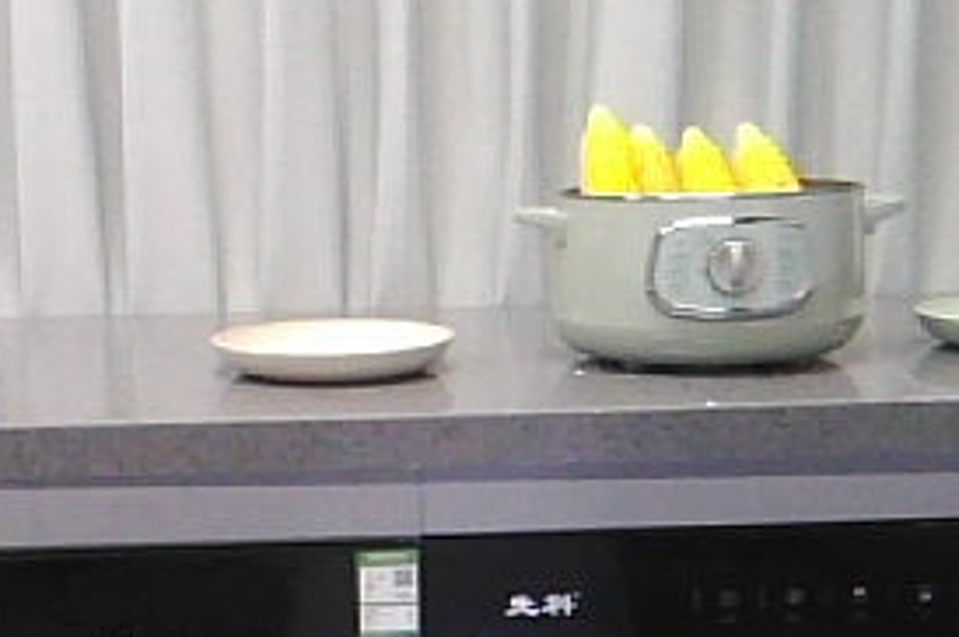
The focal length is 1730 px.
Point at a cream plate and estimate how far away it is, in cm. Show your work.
Position in the image: (267, 362)
Endpoints: (218, 351), (442, 351)
Apparent size = 442 - 218 = 224 px
Physical size ≈ 17.3 cm
Depth = focal length · physical size / apparent size = 1730 · 17.3 / 224 = 133.6 cm
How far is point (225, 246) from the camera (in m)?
1.815
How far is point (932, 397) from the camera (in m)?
1.212
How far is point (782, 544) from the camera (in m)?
1.230
